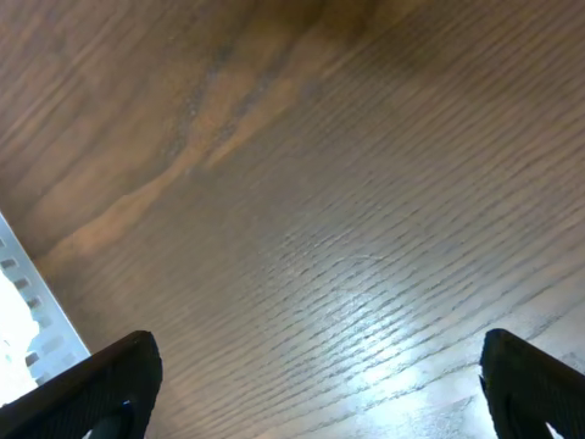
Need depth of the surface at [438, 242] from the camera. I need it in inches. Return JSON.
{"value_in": 7.5}

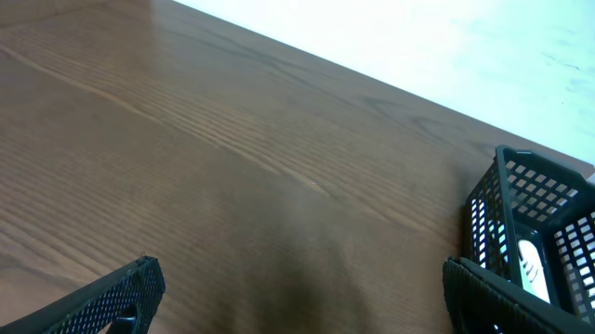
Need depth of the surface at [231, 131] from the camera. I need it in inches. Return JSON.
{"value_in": 15.1}

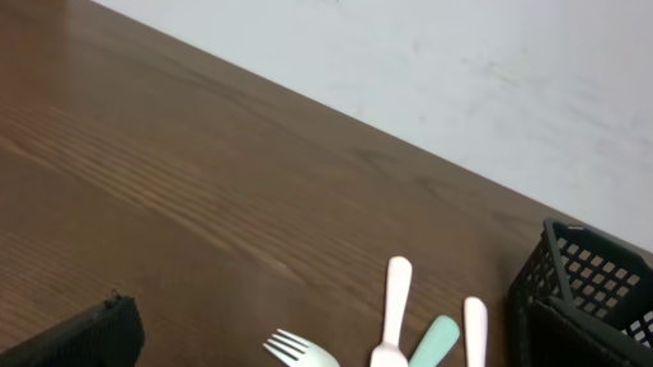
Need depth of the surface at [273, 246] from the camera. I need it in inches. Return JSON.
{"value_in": 14.1}

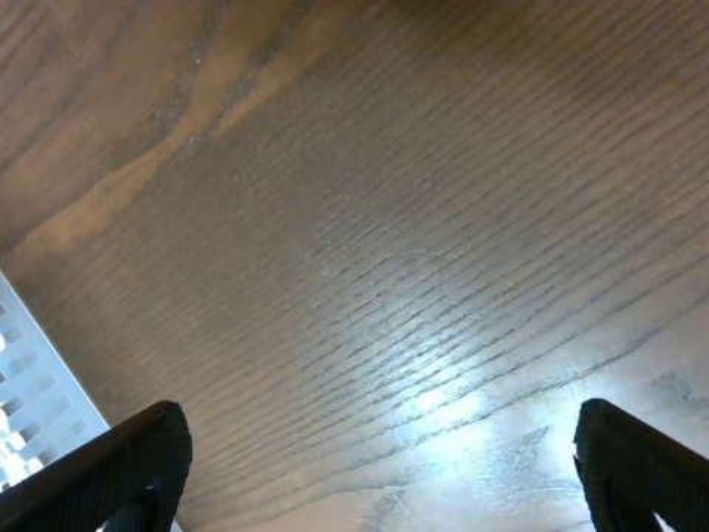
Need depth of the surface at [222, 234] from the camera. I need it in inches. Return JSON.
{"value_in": 8.2}

